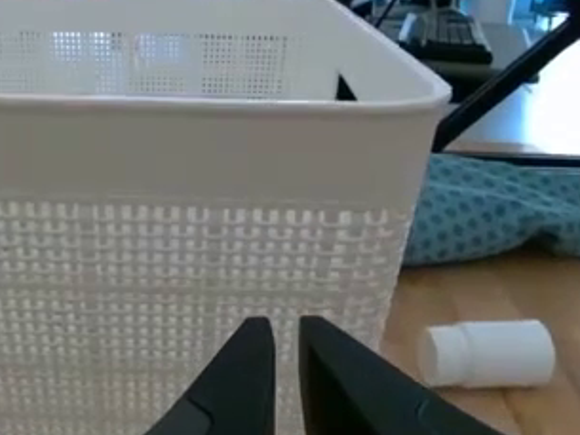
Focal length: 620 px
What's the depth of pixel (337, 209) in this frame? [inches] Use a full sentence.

From where the picture was taken, pixel (337, 209) is about 5.6in away.

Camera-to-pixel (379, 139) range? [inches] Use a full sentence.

Seen from the camera, pixel (379, 139) lies at a depth of 5.4in.

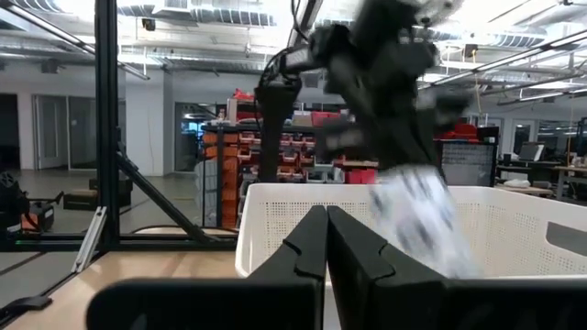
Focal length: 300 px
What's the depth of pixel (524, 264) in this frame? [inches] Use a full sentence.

From where the picture was taken, pixel (524, 264) is about 14.6in away.

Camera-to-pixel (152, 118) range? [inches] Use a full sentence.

Seen from the camera, pixel (152, 118) lies at a depth of 175.2in.

